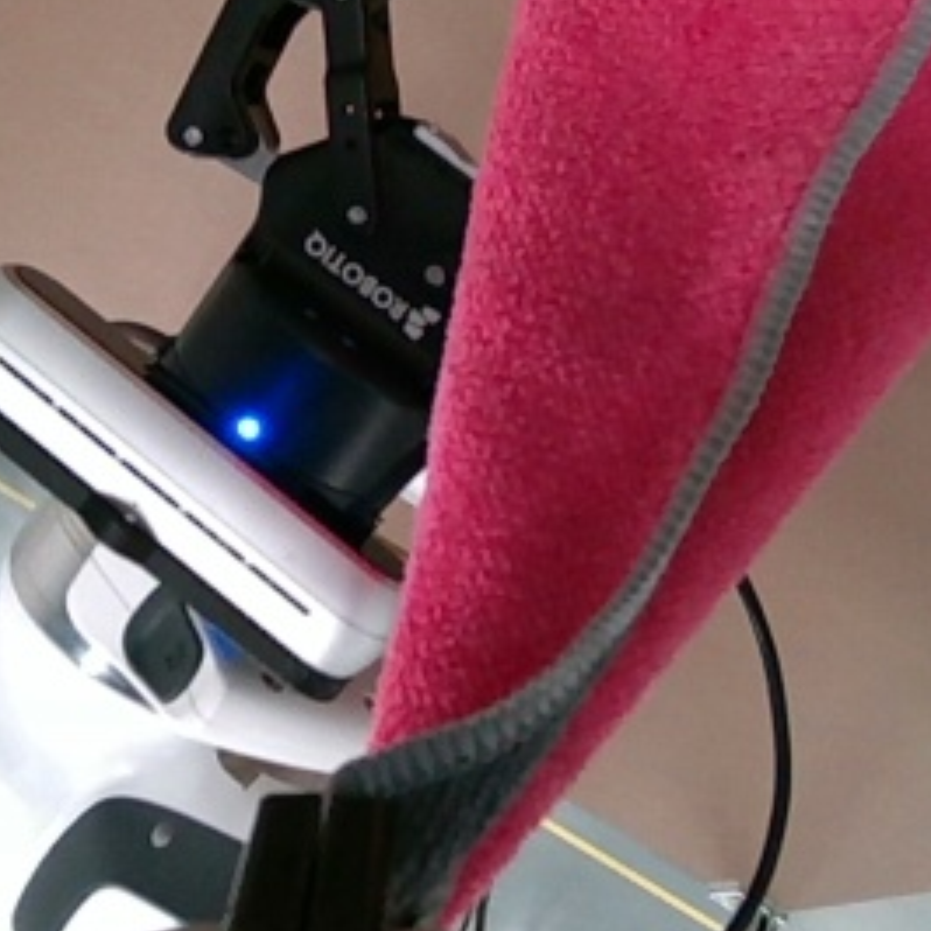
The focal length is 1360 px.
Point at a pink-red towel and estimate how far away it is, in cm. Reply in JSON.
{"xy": [768, 148], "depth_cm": 18.7}
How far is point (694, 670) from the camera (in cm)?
114.0
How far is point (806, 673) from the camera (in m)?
1.06
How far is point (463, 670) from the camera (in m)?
0.18
